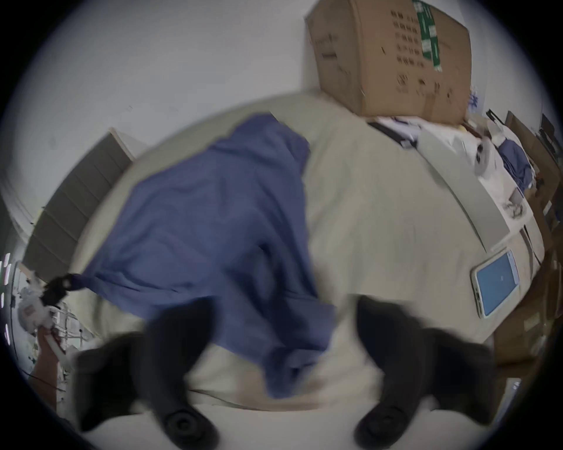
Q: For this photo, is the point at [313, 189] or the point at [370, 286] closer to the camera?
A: The point at [370, 286]
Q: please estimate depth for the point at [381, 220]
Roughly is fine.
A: 20 centimetres
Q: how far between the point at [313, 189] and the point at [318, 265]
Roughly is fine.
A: 12 centimetres
